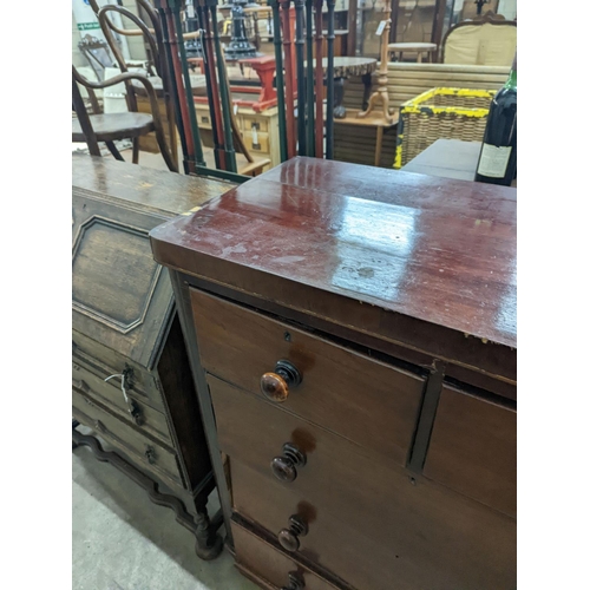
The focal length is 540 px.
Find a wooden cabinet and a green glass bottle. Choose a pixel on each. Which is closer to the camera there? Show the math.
Wooden cabinet: pixel (355, 374), depth ≈ 82.3 cm
Green glass bottle: pixel (500, 136), depth ≈ 108.5 cm
Compare the depths: 82.3 < 108.5
Closer to the camera: wooden cabinet
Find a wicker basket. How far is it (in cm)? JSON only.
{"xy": [440, 119], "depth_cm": 196.3}
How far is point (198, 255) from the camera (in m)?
0.87
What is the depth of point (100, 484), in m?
1.79
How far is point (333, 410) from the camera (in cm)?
88.0
